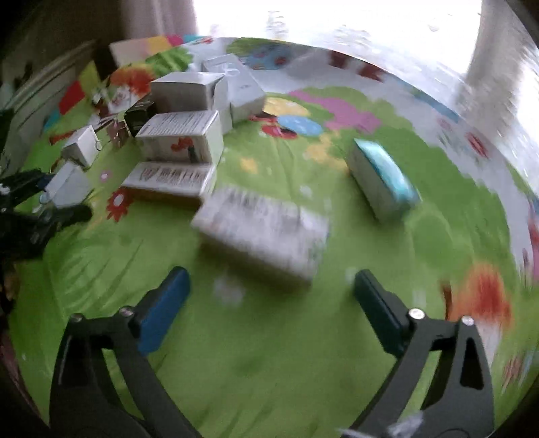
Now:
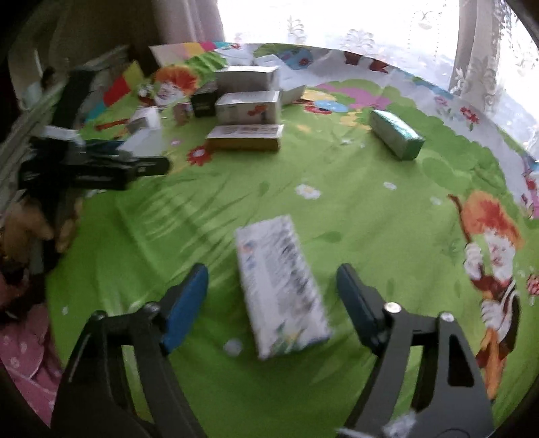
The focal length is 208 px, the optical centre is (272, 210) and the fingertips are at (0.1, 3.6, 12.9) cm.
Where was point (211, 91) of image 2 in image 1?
[144, 108]
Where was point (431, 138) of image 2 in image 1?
[428, 182]
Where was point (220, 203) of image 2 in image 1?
[126, 289]
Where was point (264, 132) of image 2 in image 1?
[186, 181]
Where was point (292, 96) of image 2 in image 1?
[249, 110]
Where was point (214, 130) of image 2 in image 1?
[135, 170]
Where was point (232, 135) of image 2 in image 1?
[148, 182]
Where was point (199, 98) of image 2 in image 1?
[133, 116]
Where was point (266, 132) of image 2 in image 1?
[189, 181]
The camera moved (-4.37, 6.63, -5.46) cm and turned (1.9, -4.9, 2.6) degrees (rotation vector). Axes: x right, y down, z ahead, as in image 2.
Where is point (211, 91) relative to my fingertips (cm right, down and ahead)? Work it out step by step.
Same point in image 1: (144, 108)
Lens distortion: too large to triangulate
Estimated depth ~ 25.2 cm
Right of the camera ~ -8.7 cm
Down from the camera ~ -17.0 cm
Offset = (right, down, depth) - fingertips = (-8.7, -17.0, 25.2) - (0.1, 3.6, 12.9) = (-8.8, -20.6, 12.3) cm
Between the fingers? no
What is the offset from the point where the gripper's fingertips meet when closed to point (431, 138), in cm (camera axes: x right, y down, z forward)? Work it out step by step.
Same point in image 1: (428, 182)
Lens distortion: too large to triangulate
Estimated depth ~ 20.6 cm
Right of the camera ~ 21.5 cm
Down from the camera ~ -9.8 cm
Offset = (right, down, depth) - fingertips = (21.5, -9.8, 20.6) - (0.1, 3.6, 12.9) = (21.4, -13.4, 7.7) cm
Between the fingers? no
